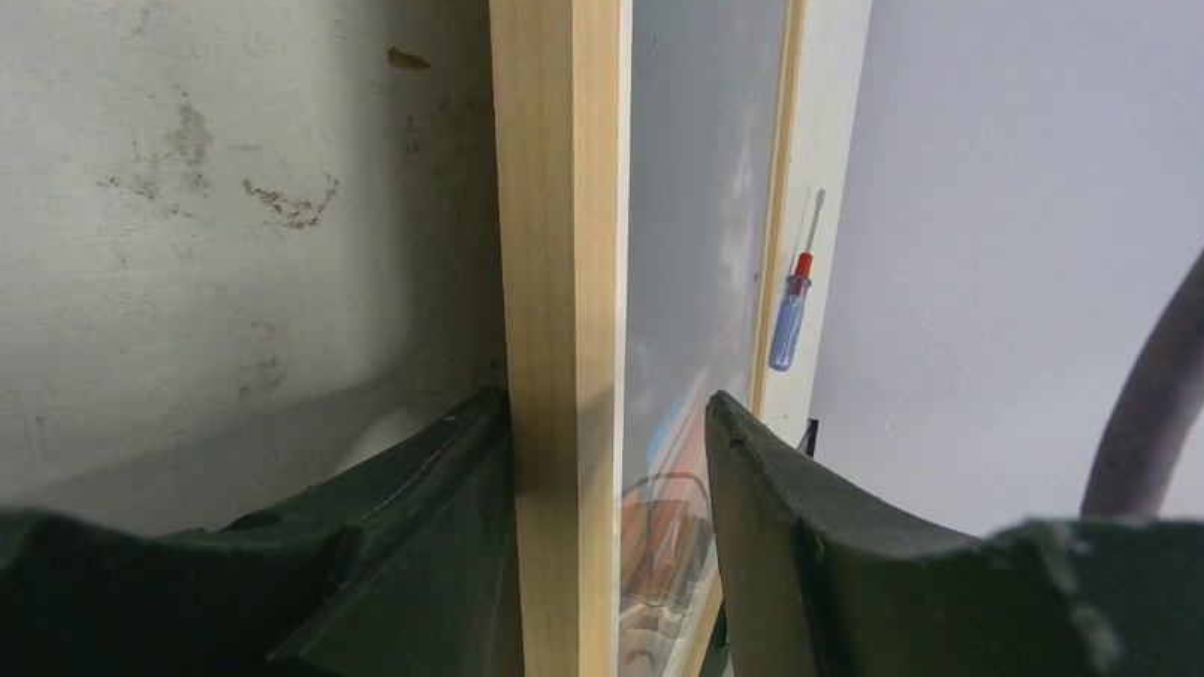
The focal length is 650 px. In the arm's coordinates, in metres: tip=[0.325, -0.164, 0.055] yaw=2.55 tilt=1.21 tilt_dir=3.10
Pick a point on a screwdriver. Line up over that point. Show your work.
Screwdriver: pixel (790, 314)
Where the gripper would land: (445, 363)
Offset right in the picture: about 0.405 m
Offset up in the picture: about -0.120 m (as if seen from straight overhead; perspective puts the point's pixel above the landing spot)
Picture right, in the arm's axes = (cos(yaw), sin(yaw)) = (cos(2.55), sin(2.55)) = (-0.830, 0.558)
Picture up, in the arm's axes = (-sin(yaw), cos(yaw)) = (-0.558, -0.830)
Move = offset right * picture right + offset up * picture up = 0.405 * (-0.830, 0.558) + (-0.120) * (-0.558, -0.830) = (-0.269, 0.326) m
New position = tip + move = (0.325, -0.164) + (-0.269, 0.326) = (0.056, 0.162) m
Distance to move = sqrt((-0.269)^2 + 0.326^2) = 0.423 m
Already lined up (within 0.02 m)? 0.423 >= 0.02, so no
